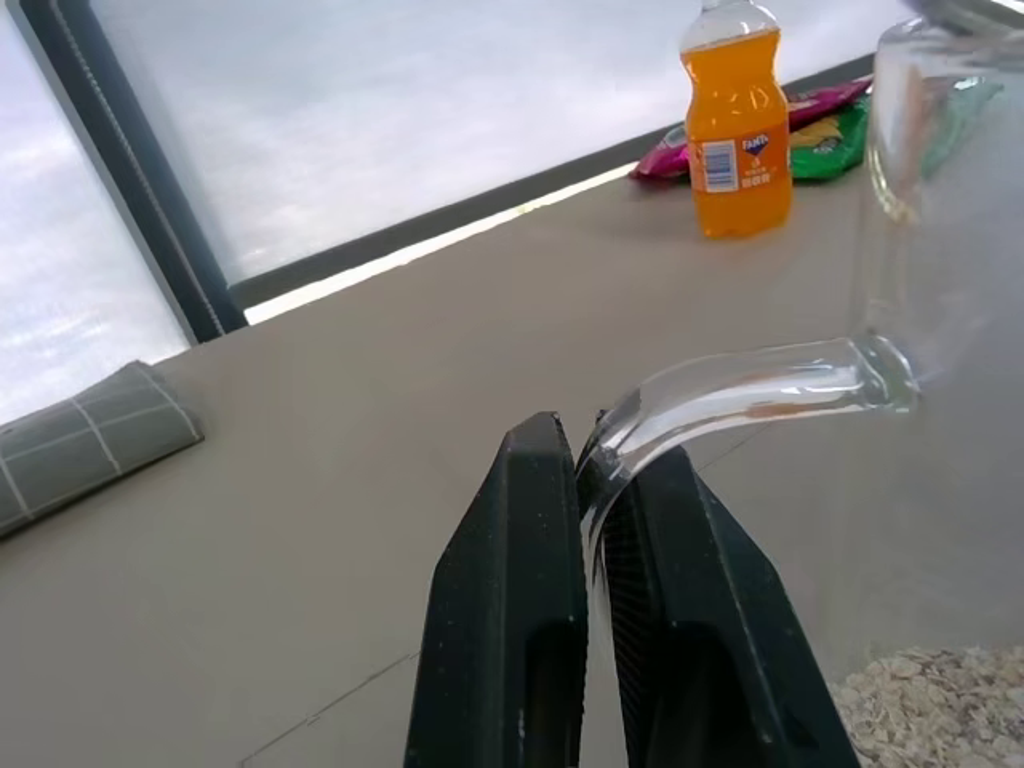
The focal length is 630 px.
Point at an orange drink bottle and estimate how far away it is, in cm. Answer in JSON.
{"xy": [738, 119], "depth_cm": 37.3}
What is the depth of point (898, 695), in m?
0.13
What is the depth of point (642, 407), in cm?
8.3
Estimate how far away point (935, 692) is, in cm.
13.3
